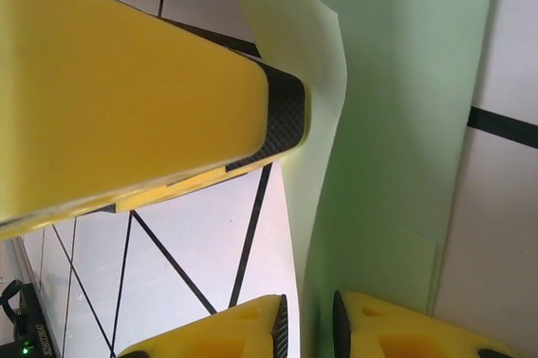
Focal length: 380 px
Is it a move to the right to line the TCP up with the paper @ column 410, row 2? yes
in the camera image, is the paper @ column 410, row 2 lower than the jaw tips no
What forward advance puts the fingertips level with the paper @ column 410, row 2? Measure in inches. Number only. 0.9
